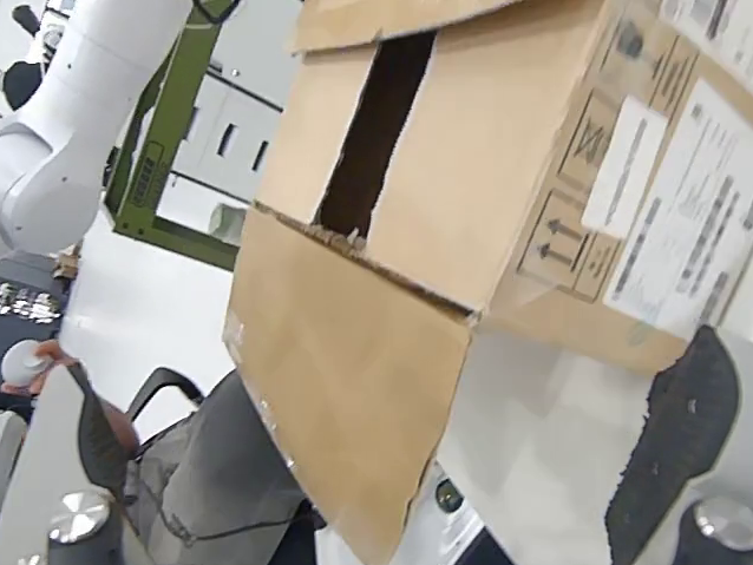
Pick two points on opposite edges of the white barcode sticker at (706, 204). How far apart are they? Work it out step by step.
True size ≈ 10.4 cm
Endpoints: (654, 325), (743, 119)
Size in the image = √((743 - 654)² + (325 - 119)²) = 224 px
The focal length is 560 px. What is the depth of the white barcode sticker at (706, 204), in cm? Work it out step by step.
Distance = focal length · true size / size in the image = 560 · 10.4 / 224 = 26.0 cm
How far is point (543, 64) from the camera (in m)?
0.210
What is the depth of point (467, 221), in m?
0.229
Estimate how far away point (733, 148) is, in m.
0.255
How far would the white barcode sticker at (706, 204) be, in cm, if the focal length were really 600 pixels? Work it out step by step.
Distance = focal length · true size / size in the image = 600 · 10.4 / 224 = 27.9 cm
